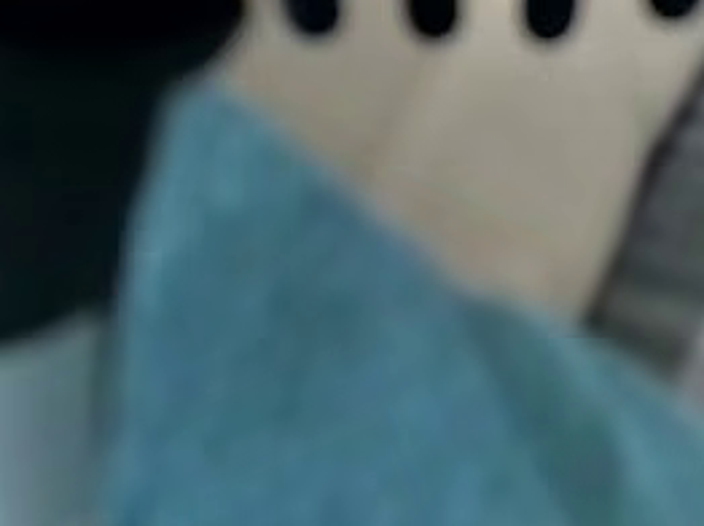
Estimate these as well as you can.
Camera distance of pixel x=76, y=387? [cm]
About 10.6 cm.

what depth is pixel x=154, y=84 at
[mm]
Depth: 71 mm.

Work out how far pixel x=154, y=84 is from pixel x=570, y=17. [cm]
About 11.3 cm apart.

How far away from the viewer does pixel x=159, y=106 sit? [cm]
7.4 cm, roughly.

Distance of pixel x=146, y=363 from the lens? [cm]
Somewhere near 18.7 cm.

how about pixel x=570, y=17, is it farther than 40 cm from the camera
no

